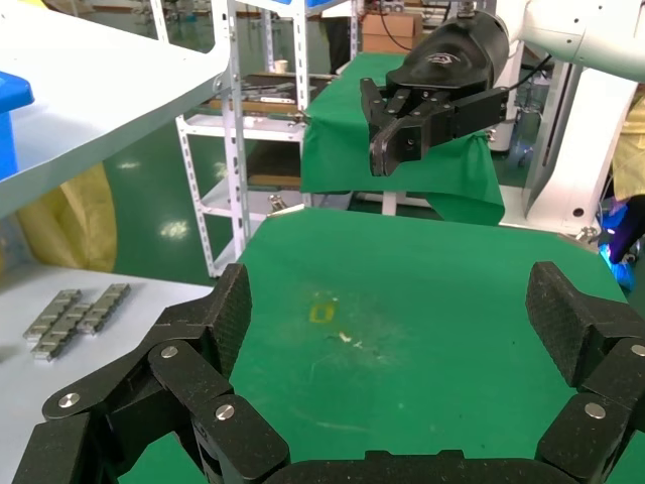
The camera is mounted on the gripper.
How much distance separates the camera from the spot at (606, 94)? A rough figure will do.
~1.64m

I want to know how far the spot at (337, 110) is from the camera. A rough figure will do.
~1.43m

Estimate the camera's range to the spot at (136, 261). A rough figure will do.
~2.14m

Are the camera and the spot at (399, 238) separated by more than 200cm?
no

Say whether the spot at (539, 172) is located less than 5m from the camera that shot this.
yes

